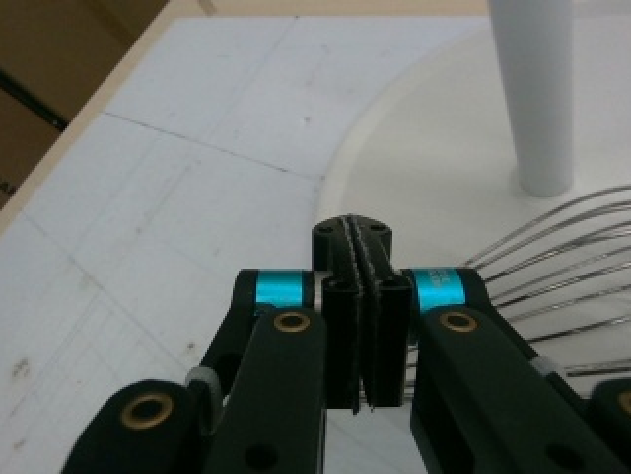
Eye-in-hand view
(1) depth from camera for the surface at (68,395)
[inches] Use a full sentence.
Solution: Along the camera's viewing axis, the surface at (68,395) is 10.2in out.
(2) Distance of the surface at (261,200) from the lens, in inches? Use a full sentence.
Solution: The depth of the surface at (261,200) is 10.3in.
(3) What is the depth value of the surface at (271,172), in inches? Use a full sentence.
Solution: The surface at (271,172) has a depth from the camera of 10.6in.
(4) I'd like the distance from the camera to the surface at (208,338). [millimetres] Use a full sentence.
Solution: The surface at (208,338) has a depth from the camera of 230mm.
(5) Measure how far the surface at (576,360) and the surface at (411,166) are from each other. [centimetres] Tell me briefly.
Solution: Straight-line distance, the surface at (576,360) to the surface at (411,166): 10.7cm.
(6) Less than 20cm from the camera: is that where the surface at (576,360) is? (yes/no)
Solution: yes
